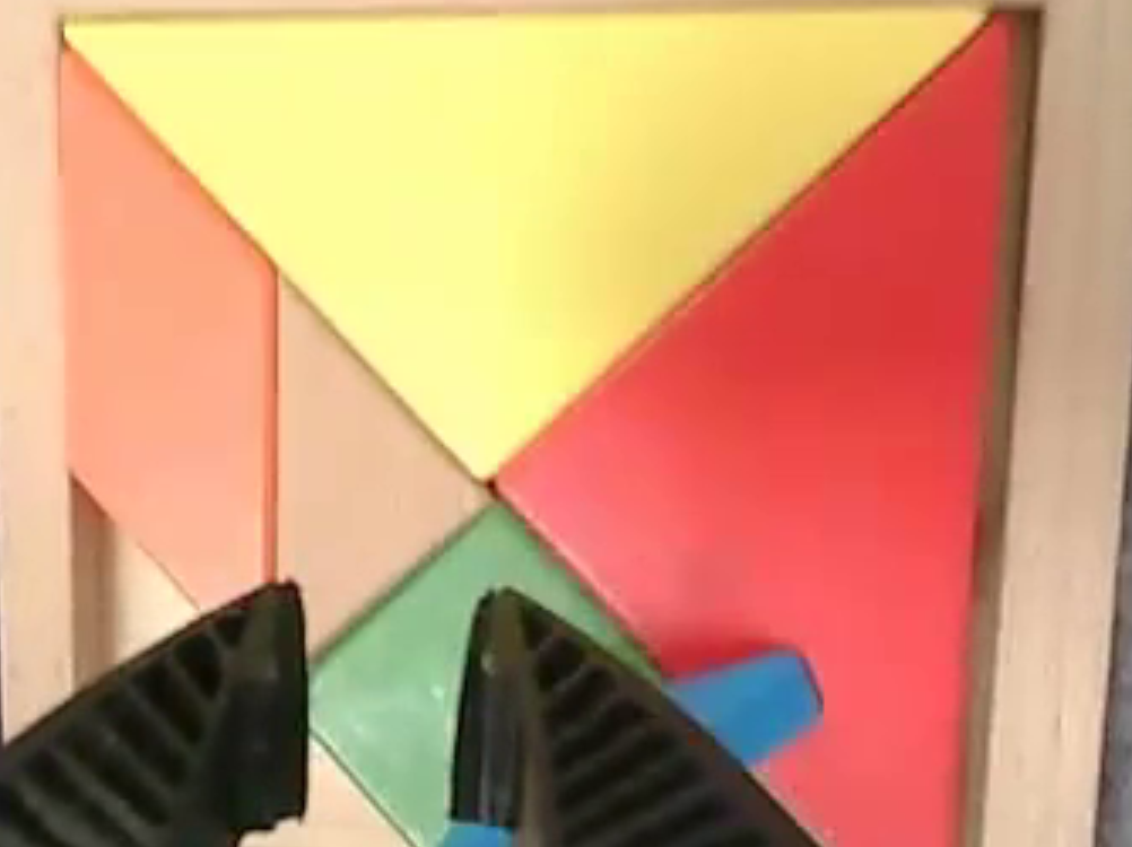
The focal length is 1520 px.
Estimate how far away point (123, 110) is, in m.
0.181
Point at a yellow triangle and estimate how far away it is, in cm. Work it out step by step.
Position in the image: (513, 174)
Opposite edges: (525, 15), (530, 439)
Size in the image = sqrt((530 - 525)^2 + (439 - 15)^2) = 424 px
Real size: about 4.7 cm
Distance from the camera = focal length * real size / size in the image = 1520 * 4.7 / 424 = 16.8 cm
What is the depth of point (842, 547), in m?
0.165
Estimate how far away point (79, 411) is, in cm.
18.8
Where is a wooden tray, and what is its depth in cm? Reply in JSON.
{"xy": [1069, 428], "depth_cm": 15.9}
